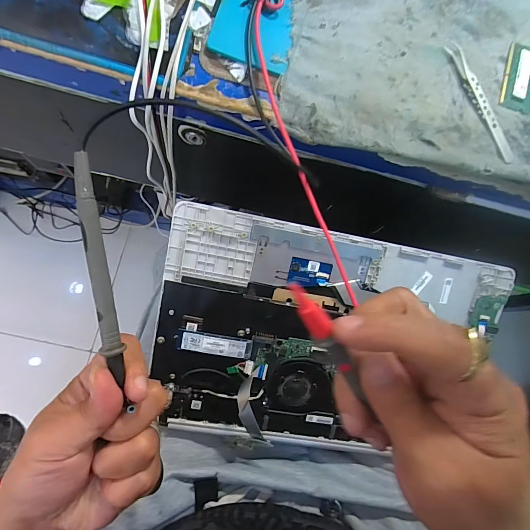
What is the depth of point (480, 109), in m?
0.29
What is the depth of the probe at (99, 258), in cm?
18.7
